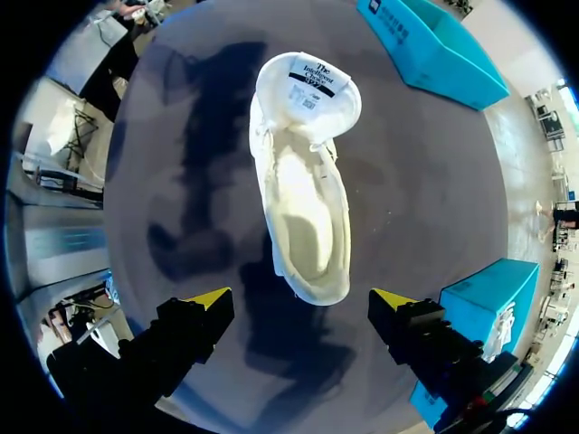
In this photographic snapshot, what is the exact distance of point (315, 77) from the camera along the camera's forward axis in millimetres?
99

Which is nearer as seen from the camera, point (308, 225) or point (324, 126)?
point (324, 126)

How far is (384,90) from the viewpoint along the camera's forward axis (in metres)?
0.264

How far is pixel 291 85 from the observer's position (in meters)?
0.116

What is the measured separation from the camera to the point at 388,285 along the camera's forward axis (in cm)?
26.5

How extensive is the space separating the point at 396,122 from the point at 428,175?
0.107 metres

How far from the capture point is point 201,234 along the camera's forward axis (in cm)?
24.6

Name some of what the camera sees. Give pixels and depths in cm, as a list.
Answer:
- shoe (303, 203): 24.4 cm

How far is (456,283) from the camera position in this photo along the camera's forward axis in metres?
0.274

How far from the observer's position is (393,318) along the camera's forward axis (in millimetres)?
75

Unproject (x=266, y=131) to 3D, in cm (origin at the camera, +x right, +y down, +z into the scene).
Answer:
(-3.1, -7.9, 15.2)

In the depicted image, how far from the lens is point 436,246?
0.271 metres

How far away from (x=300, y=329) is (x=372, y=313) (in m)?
0.196

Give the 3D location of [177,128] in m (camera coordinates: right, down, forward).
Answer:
(-0.209, -0.157, 0.241)

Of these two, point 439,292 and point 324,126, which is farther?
point 439,292

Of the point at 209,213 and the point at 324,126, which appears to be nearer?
the point at 324,126

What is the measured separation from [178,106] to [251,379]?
0.512m

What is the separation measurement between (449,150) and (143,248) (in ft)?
1.939
